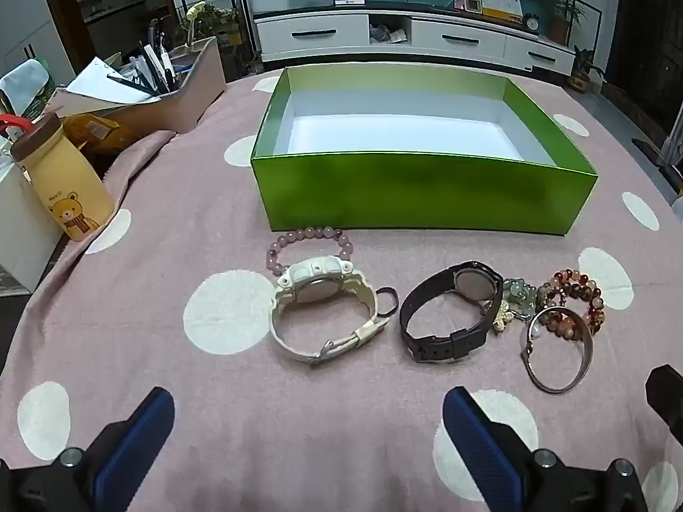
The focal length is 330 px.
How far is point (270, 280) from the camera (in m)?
0.240
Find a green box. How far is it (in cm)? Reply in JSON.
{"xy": [482, 168], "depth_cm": 19.1}
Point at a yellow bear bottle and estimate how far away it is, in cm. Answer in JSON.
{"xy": [69, 188], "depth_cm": 25.5}
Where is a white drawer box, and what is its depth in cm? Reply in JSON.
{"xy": [323, 30], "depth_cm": 131.4}
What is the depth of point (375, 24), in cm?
133.0
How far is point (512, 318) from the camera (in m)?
0.188
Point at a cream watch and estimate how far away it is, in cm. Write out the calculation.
Pixel: (317, 279)
Endpoints: (277, 281), (368, 339)
Span in pixels = sqrt((368 - 277)^2 + (339 - 281)^2) = 108 px
Real span: about 6.4 cm
Depth = focal length * real span / span in pixels = 330 * 6.4 / 108 = 19.6 cm
